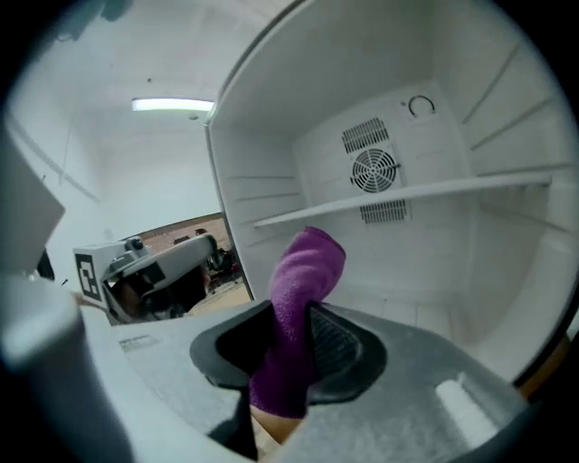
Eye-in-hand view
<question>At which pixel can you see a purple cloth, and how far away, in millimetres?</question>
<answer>(303, 294), 98 mm</answer>
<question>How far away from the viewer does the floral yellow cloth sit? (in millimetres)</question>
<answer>Not in view</answer>
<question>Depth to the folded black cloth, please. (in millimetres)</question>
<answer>Can't see any folded black cloth</answer>
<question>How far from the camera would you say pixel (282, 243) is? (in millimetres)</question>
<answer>284</answer>
